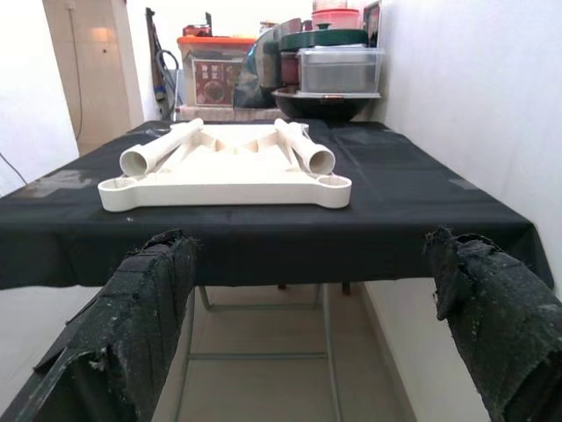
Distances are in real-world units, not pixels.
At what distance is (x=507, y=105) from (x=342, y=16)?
44.88 inches

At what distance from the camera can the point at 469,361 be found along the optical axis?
8.2 cm

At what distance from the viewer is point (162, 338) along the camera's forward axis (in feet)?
0.259

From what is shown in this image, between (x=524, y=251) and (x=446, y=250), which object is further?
(x=524, y=251)

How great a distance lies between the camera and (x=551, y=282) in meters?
0.501

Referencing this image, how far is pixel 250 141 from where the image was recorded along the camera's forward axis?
87.6 centimetres

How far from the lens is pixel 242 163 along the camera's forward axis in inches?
29.96

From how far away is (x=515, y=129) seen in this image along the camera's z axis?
0.591m

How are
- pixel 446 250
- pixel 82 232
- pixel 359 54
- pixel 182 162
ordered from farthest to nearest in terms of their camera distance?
1. pixel 359 54
2. pixel 182 162
3. pixel 82 232
4. pixel 446 250

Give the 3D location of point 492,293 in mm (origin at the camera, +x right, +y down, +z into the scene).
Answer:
(45, 18, 76)

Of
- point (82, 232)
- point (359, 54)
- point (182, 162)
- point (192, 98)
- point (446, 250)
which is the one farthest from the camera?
point (192, 98)

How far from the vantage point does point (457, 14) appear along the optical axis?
2.536ft

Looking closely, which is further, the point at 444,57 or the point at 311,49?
the point at 311,49

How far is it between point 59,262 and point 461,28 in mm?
880

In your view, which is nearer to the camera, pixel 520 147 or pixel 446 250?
pixel 446 250

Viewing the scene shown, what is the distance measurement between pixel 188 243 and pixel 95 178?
69.5 cm

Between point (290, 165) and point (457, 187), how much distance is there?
320 mm

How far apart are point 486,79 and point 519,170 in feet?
0.658

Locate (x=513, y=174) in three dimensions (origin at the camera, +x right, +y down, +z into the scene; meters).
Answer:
(0.392, -0.056, 0.598)

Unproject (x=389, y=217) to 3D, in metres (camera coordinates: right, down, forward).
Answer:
(0.165, 0.015, 0.541)

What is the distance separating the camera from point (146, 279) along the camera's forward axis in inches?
2.93

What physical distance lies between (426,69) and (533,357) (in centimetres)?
99.3

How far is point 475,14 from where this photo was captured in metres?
0.707
